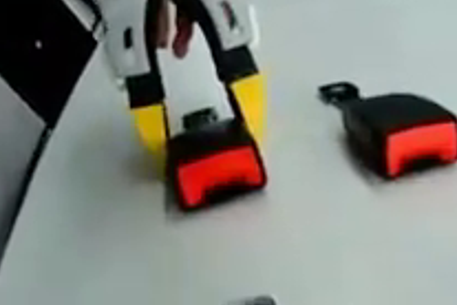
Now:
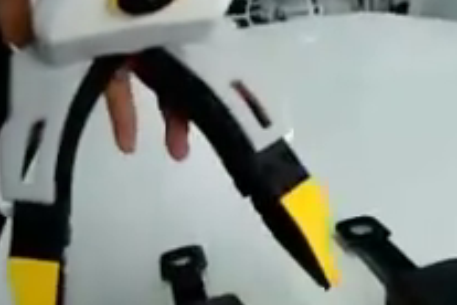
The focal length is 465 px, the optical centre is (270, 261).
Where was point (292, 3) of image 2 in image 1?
out of view
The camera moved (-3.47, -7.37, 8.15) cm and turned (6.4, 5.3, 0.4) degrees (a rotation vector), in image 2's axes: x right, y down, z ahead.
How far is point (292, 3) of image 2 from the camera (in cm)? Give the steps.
Match in image 1: out of view, so can't triangulate
Estimated depth ≈ 449.4 cm
